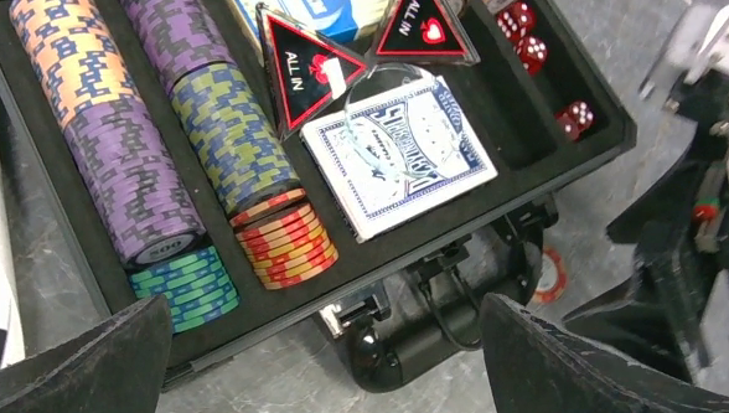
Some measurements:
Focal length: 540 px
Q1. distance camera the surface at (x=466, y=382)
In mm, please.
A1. About 312 mm from the camera.

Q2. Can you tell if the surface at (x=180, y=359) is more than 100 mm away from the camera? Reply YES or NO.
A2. YES

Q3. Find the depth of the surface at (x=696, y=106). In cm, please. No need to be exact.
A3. 21 cm from the camera.

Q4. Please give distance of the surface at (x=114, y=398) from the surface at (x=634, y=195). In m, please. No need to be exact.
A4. Roughly 0.39 m.

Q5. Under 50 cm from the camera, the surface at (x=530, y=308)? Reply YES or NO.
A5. YES

